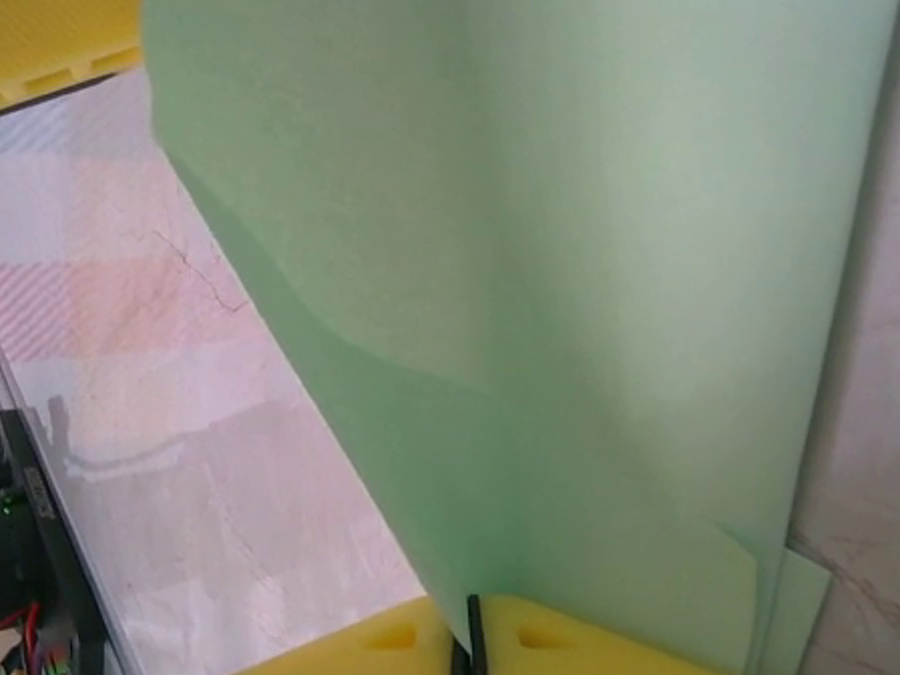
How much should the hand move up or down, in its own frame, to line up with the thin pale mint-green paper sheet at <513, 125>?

Up by 0.055 m

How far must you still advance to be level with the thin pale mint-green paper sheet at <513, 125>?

Roughly 0.019 m

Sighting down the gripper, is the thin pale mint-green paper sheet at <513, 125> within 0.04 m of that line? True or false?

False

